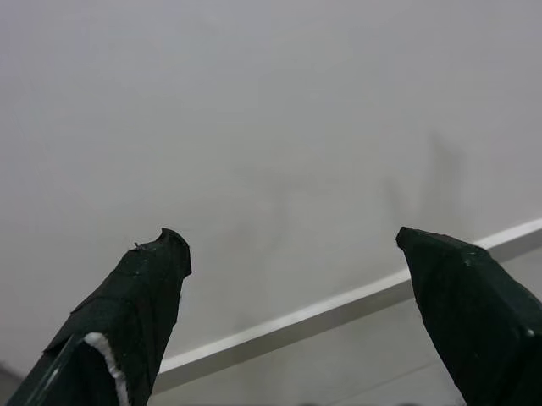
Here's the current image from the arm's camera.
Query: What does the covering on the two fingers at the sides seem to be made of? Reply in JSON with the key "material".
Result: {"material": "dark tape"}
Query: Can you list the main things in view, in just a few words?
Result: Two gripper fingers, wall, baseboard, floor
Query: Which is at less depth: the spot at (304, 82) or the spot at (484, 392)?
Result: The spot at (484, 392), by the look of it.
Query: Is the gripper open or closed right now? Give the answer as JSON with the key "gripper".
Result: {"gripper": "open"}
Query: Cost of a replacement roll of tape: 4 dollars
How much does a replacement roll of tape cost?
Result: 4 dollars
